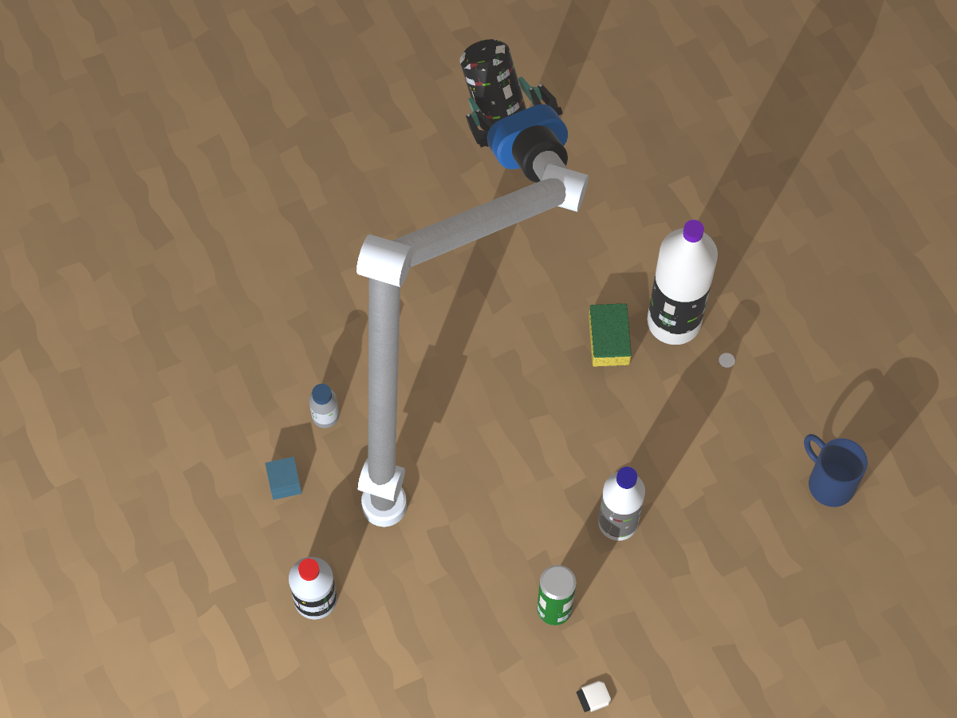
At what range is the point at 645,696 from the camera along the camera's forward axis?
299.2 cm

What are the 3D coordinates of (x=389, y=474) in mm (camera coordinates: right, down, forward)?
(-131, 170, 2963)

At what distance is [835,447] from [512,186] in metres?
0.704

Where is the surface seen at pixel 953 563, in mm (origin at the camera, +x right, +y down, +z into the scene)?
(729, 314, 3081)

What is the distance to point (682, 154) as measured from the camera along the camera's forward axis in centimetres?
338.3

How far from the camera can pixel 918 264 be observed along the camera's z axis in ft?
10.818

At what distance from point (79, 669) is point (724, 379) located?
3.609ft

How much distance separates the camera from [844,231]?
3322 millimetres

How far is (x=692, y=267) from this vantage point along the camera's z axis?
3.010 metres

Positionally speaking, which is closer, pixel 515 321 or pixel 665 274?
pixel 665 274

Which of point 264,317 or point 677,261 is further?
point 264,317

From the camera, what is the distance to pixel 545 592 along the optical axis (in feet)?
9.585

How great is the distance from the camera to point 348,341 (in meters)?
3.234

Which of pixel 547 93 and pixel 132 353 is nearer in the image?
pixel 547 93

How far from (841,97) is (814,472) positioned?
2.363 feet

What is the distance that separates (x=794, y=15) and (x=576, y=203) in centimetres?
94.8

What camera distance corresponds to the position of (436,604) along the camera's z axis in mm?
3050
